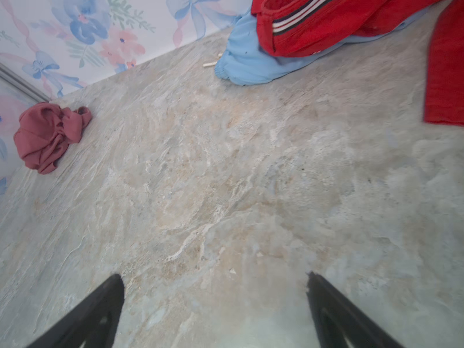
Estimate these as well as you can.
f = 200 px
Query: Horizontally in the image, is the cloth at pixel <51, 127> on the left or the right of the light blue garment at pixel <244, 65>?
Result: Left
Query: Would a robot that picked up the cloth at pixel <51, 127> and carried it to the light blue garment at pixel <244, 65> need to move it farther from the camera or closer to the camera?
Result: Closer
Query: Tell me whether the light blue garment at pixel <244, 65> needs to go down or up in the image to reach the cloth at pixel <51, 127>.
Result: Down
